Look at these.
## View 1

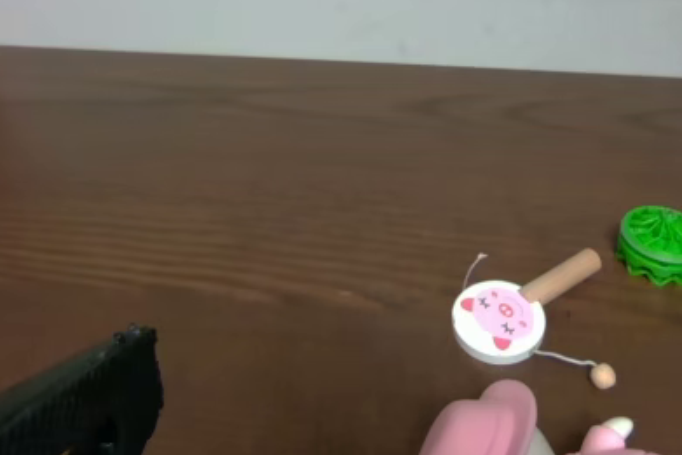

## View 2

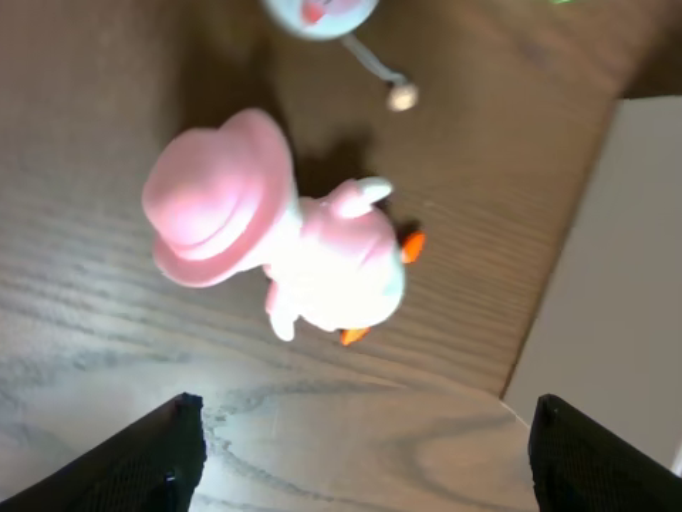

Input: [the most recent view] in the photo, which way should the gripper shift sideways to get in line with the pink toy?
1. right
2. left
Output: 2.
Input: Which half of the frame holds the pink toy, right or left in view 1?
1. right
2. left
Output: 1.
